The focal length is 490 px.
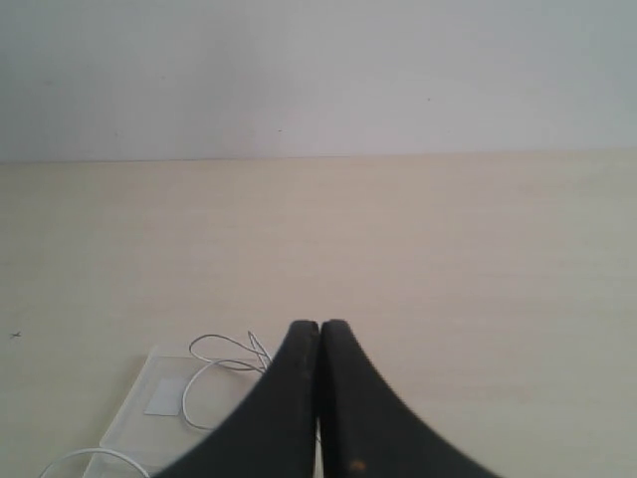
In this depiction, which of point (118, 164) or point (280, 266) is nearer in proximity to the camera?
point (280, 266)

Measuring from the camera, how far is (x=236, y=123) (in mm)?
711

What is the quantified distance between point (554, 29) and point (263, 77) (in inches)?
14.60

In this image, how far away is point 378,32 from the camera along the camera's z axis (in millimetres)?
625

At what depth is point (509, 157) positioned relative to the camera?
0.679 meters

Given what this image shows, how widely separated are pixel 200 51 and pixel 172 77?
57 mm

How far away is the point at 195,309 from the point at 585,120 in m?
0.561

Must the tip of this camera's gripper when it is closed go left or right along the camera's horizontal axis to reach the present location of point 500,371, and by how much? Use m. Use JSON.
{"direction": "right", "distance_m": 0.131}

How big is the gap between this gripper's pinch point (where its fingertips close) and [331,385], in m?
0.033

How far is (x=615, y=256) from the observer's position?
18.59 inches

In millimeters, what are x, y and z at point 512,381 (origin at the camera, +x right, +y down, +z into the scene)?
(137, 114, 349)

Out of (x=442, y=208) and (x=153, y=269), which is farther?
(x=442, y=208)

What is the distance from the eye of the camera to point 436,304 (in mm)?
424

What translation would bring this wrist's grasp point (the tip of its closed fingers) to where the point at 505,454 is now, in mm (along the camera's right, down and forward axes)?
(113, 109, 181)

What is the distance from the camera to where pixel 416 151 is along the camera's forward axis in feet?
2.330

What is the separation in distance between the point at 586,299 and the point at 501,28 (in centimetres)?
35.6

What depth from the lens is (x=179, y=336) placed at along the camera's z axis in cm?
40.8

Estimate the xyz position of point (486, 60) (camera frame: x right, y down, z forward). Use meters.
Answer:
(0.216, -0.204, 0.631)

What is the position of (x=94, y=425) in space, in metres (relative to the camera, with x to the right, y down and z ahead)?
(-0.151, 0.140, 0.336)

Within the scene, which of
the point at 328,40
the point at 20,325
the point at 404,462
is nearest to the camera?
the point at 404,462

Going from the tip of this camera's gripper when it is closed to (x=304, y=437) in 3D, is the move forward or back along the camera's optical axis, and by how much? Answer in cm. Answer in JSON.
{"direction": "back", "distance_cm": 5.0}

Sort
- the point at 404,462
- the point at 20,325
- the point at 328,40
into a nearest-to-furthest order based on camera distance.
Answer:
1. the point at 404,462
2. the point at 20,325
3. the point at 328,40

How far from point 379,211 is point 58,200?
1.370 feet

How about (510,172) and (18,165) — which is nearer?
(510,172)

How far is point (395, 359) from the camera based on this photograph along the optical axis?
37.1cm

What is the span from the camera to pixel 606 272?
0.452m

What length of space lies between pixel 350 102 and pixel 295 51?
0.101 metres
